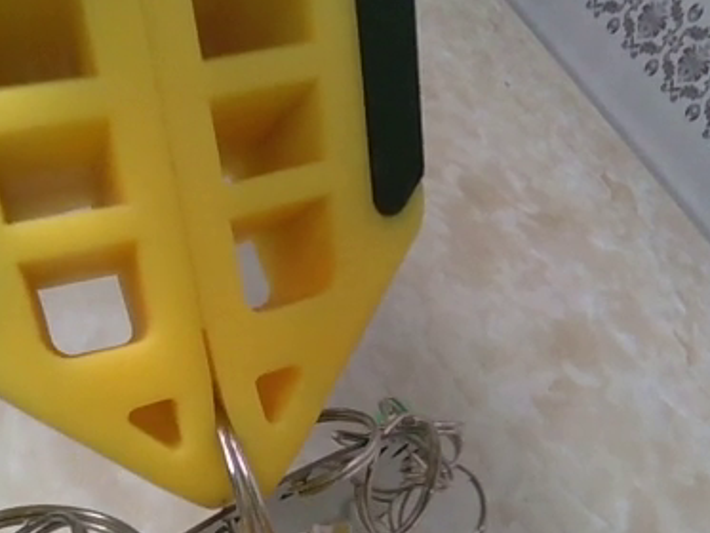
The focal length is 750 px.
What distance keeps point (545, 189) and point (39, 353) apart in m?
0.545

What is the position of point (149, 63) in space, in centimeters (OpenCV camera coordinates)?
(-1.8, -1.7, 6.6)

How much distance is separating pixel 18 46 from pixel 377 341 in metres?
0.356

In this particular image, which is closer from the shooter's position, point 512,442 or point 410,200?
point 410,200

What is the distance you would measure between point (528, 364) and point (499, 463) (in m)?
0.078

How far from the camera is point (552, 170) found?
602mm

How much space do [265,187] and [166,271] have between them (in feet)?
0.041

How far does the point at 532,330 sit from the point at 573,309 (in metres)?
0.046

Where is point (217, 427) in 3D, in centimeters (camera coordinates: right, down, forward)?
(-1.5, 1.7, 7.9)

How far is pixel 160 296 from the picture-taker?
7.2 centimetres

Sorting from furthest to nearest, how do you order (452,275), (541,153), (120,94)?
(541,153) > (452,275) > (120,94)

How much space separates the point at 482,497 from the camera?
37.0 centimetres

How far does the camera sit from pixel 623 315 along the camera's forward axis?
1.690ft

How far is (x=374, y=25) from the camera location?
74 mm

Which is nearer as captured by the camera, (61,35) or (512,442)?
(61,35)

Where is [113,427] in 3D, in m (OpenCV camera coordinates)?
(-0.024, 0.016, 0.073)

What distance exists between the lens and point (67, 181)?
7.5 cm

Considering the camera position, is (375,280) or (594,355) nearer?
(375,280)

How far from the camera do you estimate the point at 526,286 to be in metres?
0.496

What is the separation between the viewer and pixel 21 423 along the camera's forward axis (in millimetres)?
312

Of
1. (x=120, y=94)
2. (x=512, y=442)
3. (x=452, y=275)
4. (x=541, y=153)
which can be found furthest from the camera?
(x=541, y=153)

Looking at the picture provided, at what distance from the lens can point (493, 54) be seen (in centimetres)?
69.2
